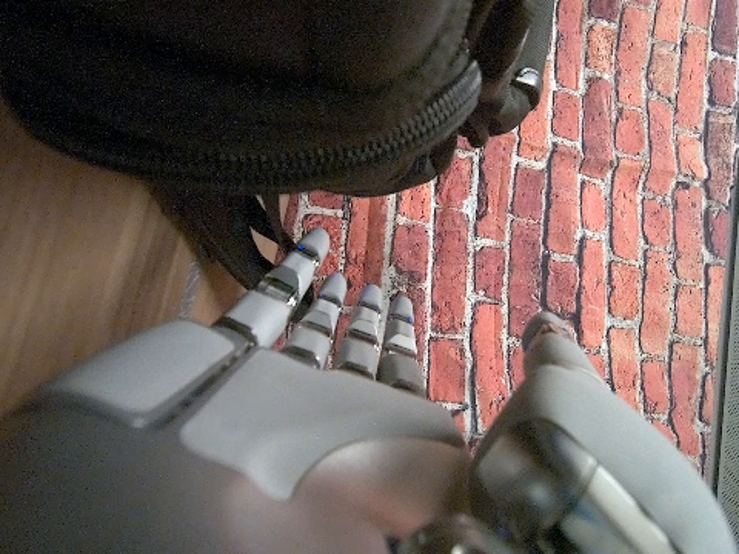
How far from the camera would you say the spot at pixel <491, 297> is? 53.7 centimeters
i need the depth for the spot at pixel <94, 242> 14.4 centimeters
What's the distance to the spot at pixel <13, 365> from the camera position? 11.9 centimeters
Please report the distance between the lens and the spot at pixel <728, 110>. 63.2 centimeters
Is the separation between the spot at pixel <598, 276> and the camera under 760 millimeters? yes
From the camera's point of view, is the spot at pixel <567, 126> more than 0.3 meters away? yes
